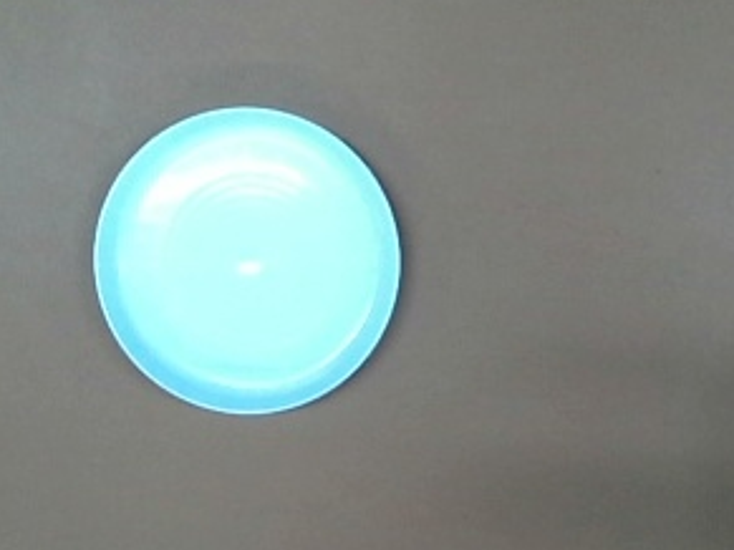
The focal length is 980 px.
From the image, the width of the light-blue plate at 245,251 is estimated at 18.7 cm.
The camera is separated from the light-blue plate at 245,251 by 60.7 cm.
